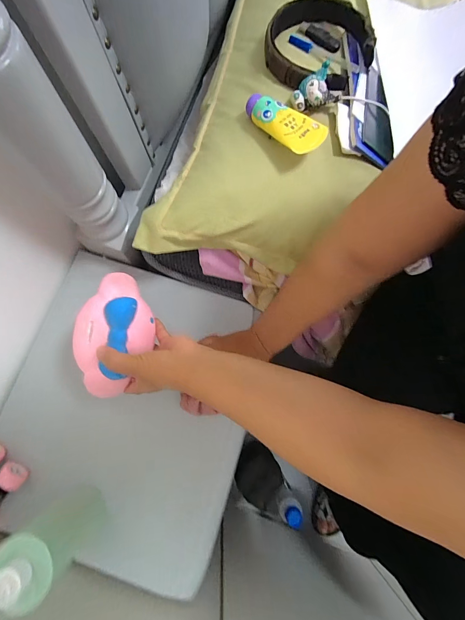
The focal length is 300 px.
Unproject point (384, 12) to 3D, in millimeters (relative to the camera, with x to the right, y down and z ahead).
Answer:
(257, -508, 481)

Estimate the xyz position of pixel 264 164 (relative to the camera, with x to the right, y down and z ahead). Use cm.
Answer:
(4.1, -19.7, 38.3)

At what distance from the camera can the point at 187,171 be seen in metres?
0.418

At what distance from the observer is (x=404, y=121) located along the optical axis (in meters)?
0.642

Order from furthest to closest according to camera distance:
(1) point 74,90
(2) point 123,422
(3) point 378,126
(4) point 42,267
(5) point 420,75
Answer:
(5) point 420,75 → (2) point 123,422 → (4) point 42,267 → (3) point 378,126 → (1) point 74,90

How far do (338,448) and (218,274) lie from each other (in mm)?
301

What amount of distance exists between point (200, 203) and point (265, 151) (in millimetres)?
112

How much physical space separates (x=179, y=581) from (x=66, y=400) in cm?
31.7

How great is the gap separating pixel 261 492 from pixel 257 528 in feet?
0.271

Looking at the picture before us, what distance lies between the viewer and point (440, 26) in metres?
0.515

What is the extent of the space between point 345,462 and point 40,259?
490mm

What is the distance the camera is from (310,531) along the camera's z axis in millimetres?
931

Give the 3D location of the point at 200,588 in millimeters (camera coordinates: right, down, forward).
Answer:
(-51, 413, 473)

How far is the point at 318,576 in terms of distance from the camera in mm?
698

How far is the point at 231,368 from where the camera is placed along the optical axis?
1.117ft

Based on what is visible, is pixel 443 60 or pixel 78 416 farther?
pixel 443 60

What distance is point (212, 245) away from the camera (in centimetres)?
44.1

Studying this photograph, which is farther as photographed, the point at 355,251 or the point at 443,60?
the point at 443,60

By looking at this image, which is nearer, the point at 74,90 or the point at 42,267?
the point at 74,90

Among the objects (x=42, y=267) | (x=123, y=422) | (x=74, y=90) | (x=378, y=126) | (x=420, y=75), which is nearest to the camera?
(x=74, y=90)

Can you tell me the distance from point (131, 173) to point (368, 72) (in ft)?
1.263

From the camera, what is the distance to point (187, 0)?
635mm

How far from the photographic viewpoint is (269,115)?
0.363 m
